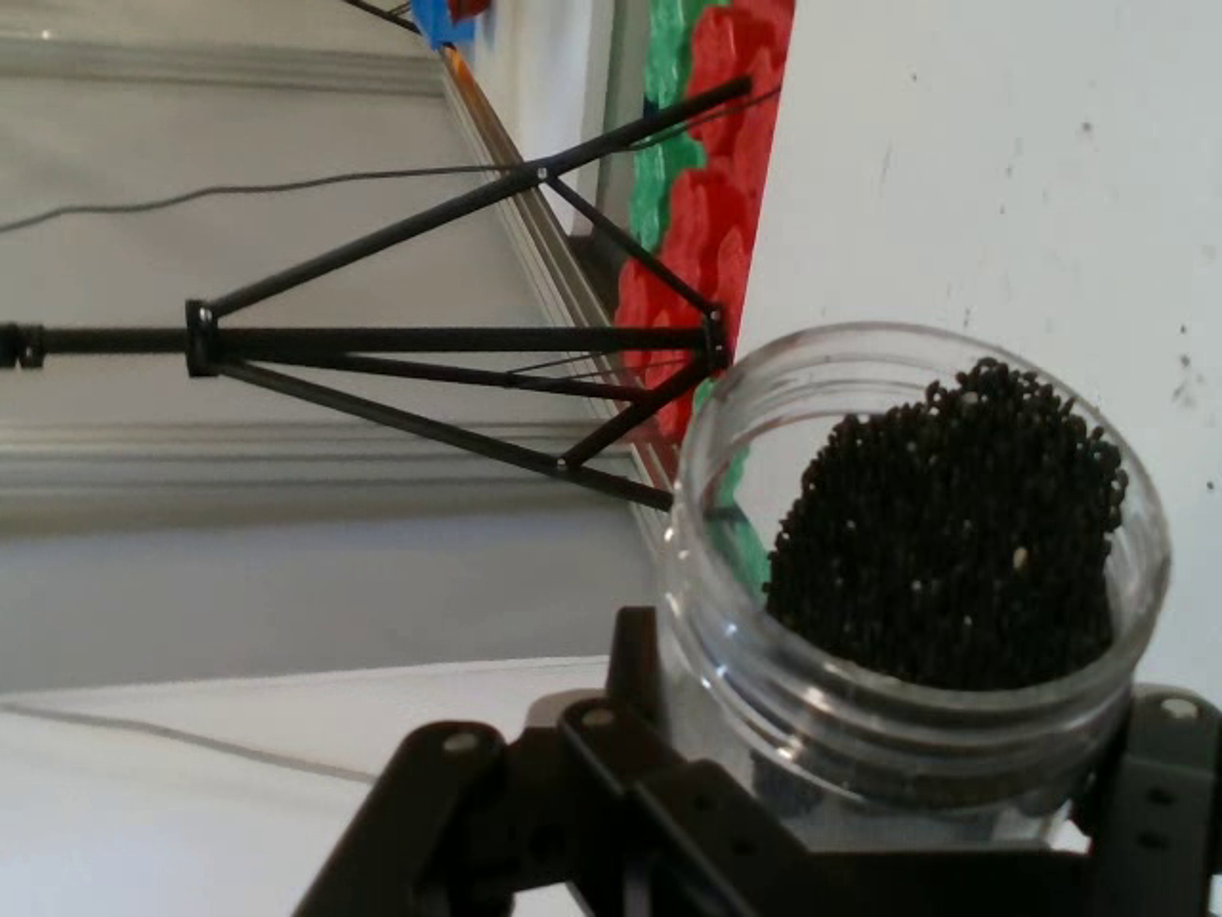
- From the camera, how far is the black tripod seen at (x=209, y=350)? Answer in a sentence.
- By my estimate, the black tripod seen at (x=209, y=350) is 86.9 centimeters from the camera.
